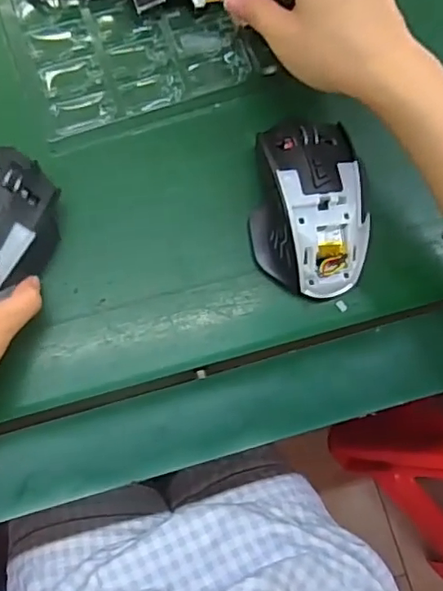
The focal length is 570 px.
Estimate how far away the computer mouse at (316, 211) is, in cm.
36.0
